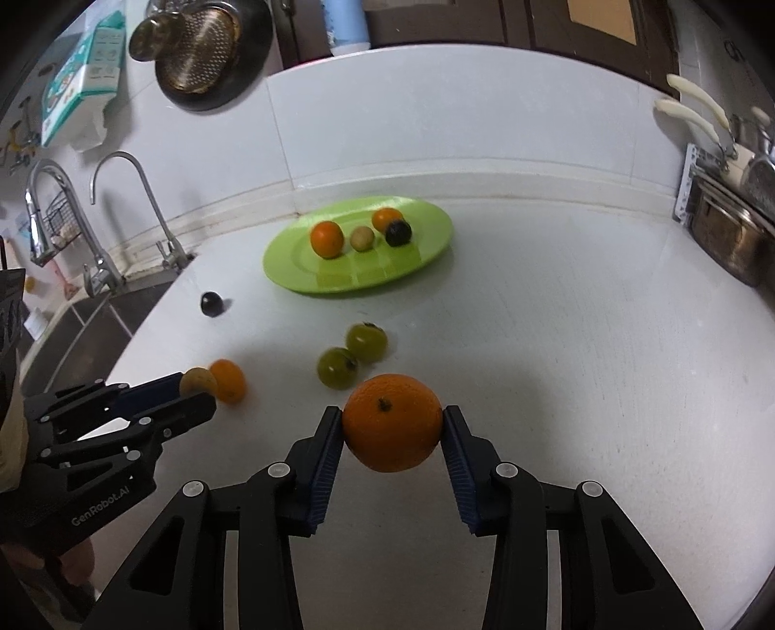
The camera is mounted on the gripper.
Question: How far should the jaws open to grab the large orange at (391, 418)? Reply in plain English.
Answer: A grasp on the large orange at (391, 418) requires a jaw opening of about 0.037 m.

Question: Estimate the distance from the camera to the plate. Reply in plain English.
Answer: Measured from the camera, the plate is 0.308 m away.

